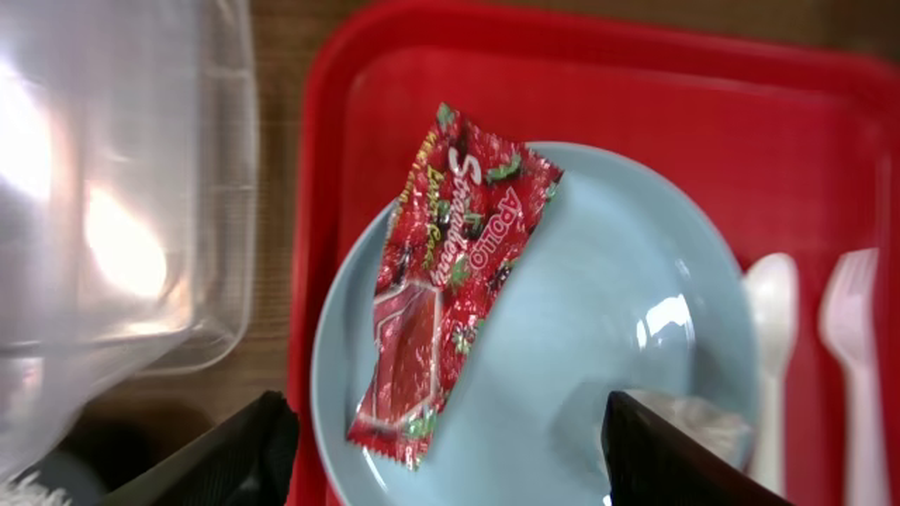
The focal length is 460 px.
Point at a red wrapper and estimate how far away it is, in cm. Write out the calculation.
Position in the image: (480, 189)
Edges: (353, 440), (502, 139)
Apparent span = √((502 − 353)² + (440 − 139)²) = 336 px
Physical span ≈ 12.9 cm
Depth = focal length × physical span ÷ apparent span = 460 × 12.9 ÷ 336 = 17.7 cm
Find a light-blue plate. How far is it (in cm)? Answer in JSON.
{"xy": [620, 315], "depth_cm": 20.3}
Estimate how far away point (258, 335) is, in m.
0.182
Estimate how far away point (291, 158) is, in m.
0.184
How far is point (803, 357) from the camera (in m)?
0.221
